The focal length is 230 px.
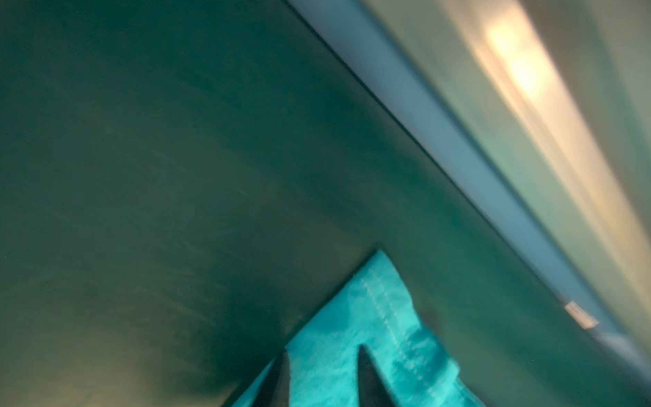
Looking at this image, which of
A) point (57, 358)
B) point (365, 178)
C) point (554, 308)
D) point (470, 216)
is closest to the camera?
point (57, 358)

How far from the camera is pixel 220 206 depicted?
0.297 ft

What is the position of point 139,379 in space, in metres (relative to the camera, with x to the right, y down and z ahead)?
(-0.065, 0.057, 0.079)

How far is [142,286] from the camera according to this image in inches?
3.16

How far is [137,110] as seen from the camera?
81 millimetres

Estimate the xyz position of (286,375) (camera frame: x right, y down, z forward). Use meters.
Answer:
(-0.014, 0.057, 0.081)

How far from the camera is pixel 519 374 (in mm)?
166

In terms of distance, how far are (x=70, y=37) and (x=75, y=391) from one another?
106 millimetres

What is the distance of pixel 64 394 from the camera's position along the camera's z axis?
72 millimetres

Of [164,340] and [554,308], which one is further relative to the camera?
[554,308]

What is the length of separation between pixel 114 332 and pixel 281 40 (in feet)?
0.396

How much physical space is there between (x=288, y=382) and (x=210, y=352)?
32 mm

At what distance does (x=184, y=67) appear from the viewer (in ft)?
0.283

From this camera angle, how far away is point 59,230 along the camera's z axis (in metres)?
0.072

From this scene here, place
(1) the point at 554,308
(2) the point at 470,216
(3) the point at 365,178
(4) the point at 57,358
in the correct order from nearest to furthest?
(4) the point at 57,358 → (3) the point at 365,178 → (2) the point at 470,216 → (1) the point at 554,308

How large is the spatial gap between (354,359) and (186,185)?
0.344 feet

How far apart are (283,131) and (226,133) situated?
0.076 ft

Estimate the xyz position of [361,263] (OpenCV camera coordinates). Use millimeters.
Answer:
(18, 28, 115)

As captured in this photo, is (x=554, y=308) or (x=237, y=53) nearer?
(x=237, y=53)

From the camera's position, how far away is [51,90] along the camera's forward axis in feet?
0.237

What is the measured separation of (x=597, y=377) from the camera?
21.2cm

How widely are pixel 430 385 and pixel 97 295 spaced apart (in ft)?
0.521

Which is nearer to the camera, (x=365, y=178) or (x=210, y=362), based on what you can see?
(x=210, y=362)
